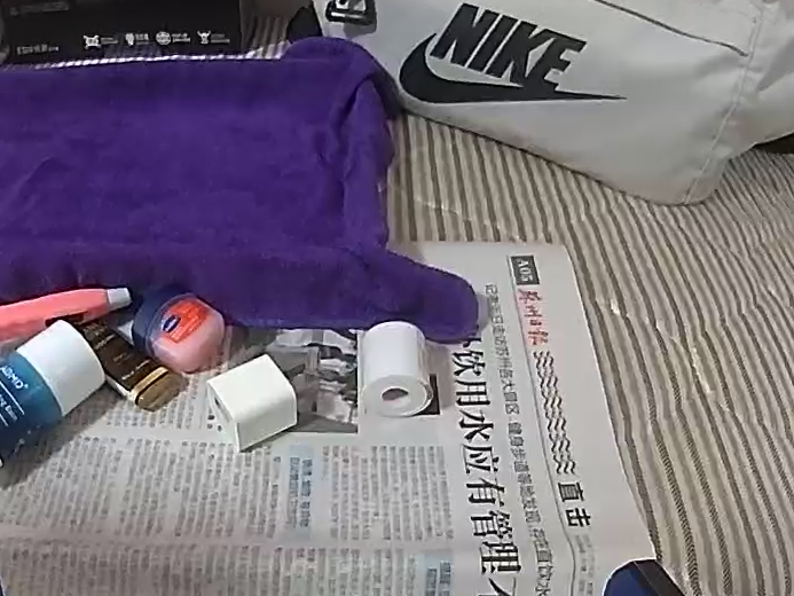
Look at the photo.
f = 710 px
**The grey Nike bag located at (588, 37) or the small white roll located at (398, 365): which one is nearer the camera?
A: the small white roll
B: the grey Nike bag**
A

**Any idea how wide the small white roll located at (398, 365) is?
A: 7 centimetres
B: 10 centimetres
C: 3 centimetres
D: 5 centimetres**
C

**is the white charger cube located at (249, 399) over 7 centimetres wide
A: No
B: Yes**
A

